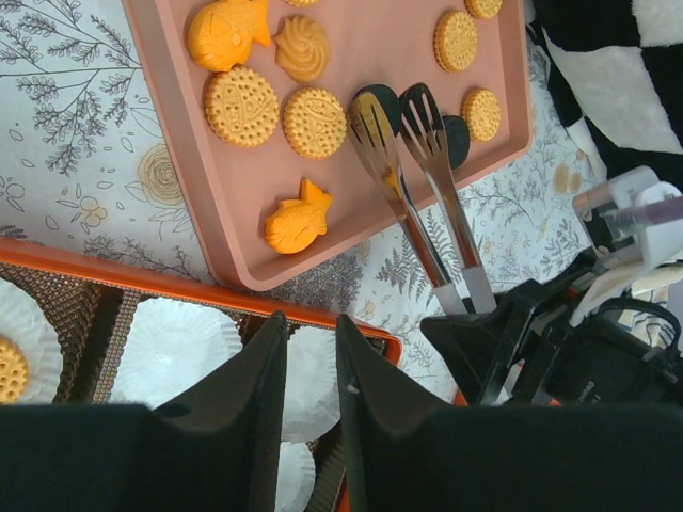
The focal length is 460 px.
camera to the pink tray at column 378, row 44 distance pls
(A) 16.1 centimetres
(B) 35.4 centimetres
(B) 35.4 centimetres
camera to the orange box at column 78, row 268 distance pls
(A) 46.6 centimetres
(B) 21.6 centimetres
(B) 21.6 centimetres
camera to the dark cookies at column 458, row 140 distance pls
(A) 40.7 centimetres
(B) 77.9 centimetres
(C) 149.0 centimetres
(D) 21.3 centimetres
(A) 40.7 centimetres
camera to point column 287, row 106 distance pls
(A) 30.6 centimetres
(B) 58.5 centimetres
(A) 30.6 centimetres
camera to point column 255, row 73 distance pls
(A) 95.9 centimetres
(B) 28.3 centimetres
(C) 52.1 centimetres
(B) 28.3 centimetres
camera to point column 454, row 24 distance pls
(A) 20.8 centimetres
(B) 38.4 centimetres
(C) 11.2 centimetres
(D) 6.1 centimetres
(B) 38.4 centimetres
